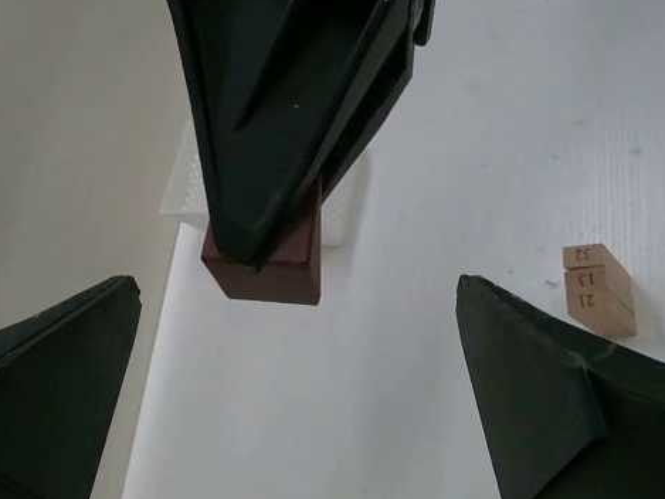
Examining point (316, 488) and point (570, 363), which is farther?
point (316, 488)

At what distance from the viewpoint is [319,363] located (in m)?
0.552

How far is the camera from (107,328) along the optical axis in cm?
13.2

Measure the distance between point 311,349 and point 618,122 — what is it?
344mm

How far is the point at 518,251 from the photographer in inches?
18.22

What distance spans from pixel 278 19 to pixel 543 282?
0.357 m

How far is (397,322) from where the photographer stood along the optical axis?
20.18 inches

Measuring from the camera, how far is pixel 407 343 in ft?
1.638

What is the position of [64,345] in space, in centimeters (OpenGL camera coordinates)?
(-5.4, -1.9, -11.0)

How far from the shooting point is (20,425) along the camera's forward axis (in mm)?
94

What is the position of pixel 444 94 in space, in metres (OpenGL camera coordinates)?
(0.114, 0.158, -0.563)

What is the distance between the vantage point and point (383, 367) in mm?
507

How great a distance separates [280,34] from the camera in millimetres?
139

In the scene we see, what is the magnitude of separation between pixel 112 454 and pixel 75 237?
267mm

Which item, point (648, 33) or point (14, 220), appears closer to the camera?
point (648, 33)

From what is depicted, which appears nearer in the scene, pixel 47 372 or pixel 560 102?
pixel 47 372

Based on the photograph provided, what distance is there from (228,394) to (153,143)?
0.367 m

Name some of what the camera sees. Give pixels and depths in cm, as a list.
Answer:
- tan blocks [596, 292]: 34.3 cm
